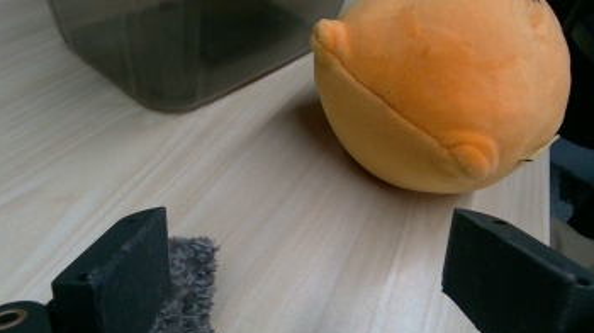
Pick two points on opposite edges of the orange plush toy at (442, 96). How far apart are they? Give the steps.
True size: about 12.2 cm
Opposite edges: (319, 96), (567, 96)
Size in pixels = 567 - 319 = 248 px
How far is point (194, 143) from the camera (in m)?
0.221
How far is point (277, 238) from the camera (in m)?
0.189
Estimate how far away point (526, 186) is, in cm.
25.2
